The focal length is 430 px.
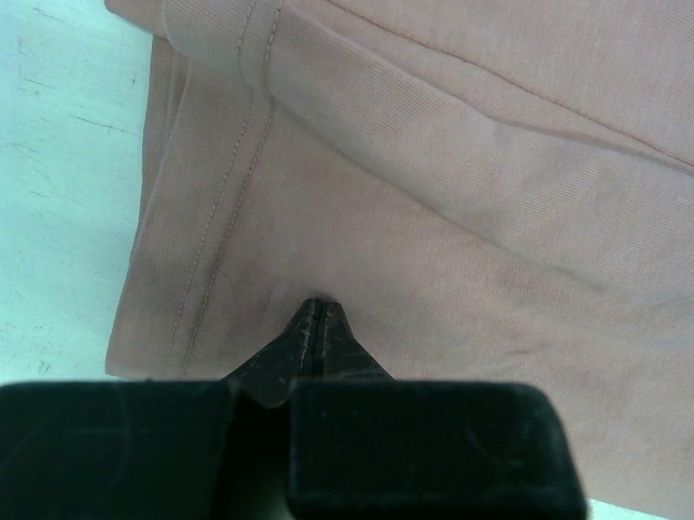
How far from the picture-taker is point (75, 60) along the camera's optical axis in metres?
0.13

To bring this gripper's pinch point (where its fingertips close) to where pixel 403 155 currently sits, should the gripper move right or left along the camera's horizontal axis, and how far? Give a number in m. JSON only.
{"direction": "right", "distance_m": 0.024}

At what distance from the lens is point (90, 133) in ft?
0.43

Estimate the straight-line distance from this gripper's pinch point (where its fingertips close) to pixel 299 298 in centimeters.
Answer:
1.0

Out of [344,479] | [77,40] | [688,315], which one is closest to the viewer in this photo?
[344,479]

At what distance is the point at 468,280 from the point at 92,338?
0.451 ft

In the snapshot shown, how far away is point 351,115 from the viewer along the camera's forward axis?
0.381ft

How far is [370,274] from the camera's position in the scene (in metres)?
0.14

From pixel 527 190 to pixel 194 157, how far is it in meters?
0.10

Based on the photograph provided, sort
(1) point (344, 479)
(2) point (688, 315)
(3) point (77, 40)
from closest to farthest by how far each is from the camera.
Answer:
(1) point (344, 479)
(3) point (77, 40)
(2) point (688, 315)

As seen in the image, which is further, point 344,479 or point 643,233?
point 643,233

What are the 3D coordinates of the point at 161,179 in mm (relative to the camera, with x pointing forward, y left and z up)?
(135, 57, 27)

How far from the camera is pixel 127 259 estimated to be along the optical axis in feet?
0.48

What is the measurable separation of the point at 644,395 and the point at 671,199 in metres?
0.08

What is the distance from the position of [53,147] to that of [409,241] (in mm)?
118

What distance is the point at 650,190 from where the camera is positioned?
5.18 inches

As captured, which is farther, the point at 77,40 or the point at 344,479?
the point at 77,40

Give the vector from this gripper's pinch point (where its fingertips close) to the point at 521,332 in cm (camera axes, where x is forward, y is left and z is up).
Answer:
(0.0, -7.0, -0.7)

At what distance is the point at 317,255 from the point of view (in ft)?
0.47

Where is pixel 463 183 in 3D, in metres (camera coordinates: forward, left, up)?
(0.125, -0.037, 0.024)

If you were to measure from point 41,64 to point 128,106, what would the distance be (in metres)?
0.03

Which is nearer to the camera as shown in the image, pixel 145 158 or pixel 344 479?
pixel 344 479

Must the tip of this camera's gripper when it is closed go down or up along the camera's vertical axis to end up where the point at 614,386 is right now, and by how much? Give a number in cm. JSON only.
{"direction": "down", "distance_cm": 2.9}

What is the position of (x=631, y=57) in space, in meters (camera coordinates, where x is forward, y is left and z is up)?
(0.125, -0.087, 0.061)

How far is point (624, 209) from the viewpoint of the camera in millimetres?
131

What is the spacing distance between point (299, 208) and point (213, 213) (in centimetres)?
2.8

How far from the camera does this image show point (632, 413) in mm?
160
